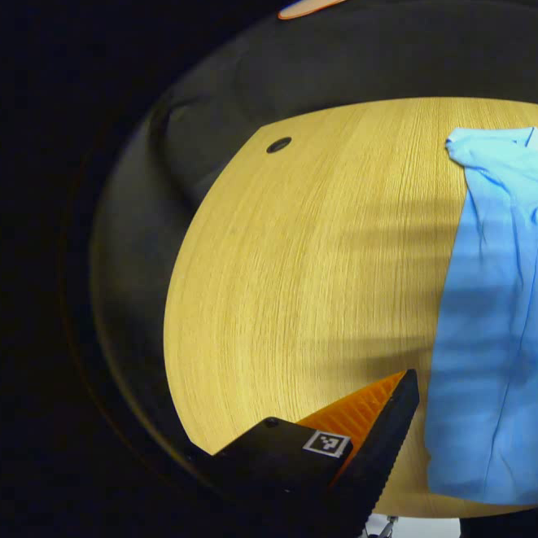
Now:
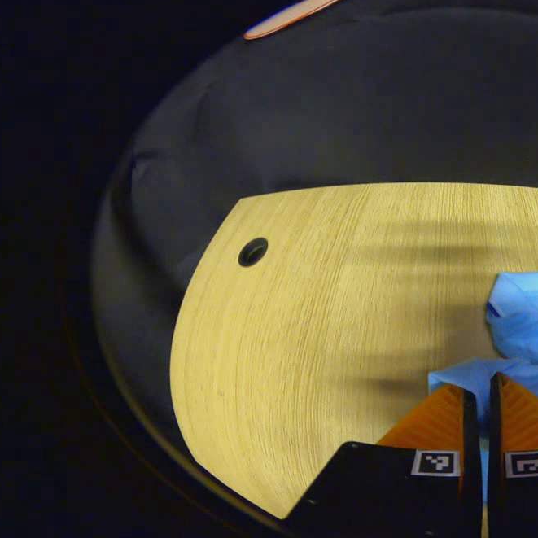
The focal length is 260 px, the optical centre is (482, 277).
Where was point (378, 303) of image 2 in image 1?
[374, 154]
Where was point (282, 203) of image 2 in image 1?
[300, 122]
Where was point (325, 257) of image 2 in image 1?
[338, 140]
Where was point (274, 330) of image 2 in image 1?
[296, 179]
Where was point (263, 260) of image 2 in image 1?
[288, 150]
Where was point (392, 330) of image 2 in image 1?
[383, 163]
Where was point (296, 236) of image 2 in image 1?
[314, 135]
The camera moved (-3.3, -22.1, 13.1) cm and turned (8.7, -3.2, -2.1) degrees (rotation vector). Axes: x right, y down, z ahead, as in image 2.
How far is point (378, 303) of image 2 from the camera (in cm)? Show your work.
Match in image 1: (374, 154)
Lens distortion: too large to triangulate
Depth by eye ~ 28.3 cm
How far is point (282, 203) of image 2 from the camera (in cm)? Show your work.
Match in image 1: (300, 122)
Lens distortion: too large to triangulate
Depth by eye ~ 36.2 cm
